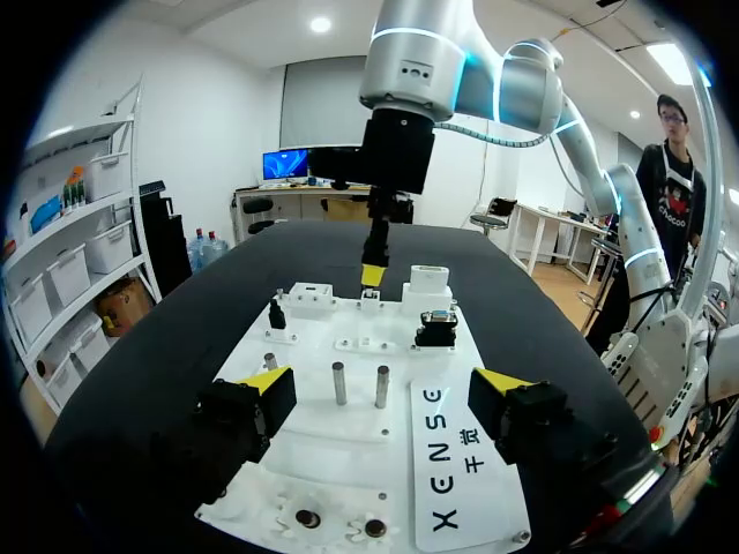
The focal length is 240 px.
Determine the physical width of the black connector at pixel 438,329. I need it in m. 0.034 meters
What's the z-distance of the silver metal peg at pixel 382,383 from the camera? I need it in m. 0.155 meters
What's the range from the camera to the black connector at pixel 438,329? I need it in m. 0.222 meters
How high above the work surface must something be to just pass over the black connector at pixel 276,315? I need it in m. 0.043 meters
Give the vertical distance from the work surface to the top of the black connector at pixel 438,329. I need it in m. 0.048 meters
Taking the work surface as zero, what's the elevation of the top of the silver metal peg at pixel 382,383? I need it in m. 0.050 meters
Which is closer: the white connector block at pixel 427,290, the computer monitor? the white connector block
